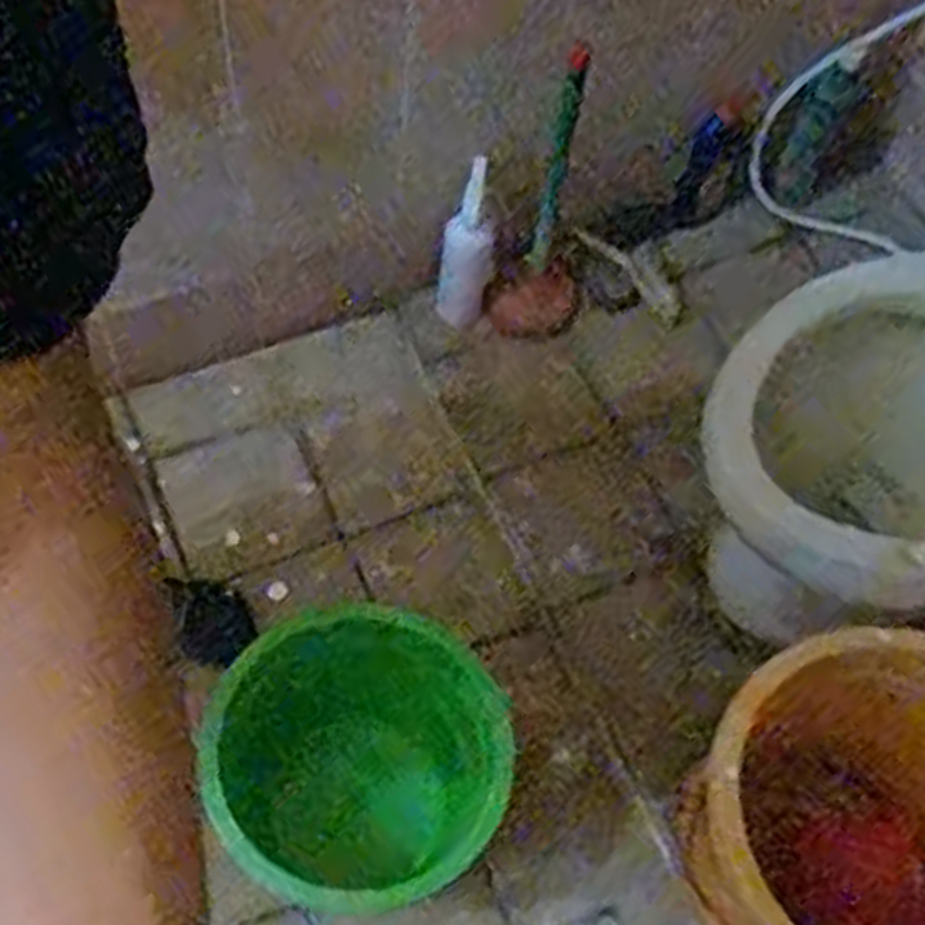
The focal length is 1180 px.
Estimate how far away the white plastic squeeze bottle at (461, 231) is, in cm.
152.1
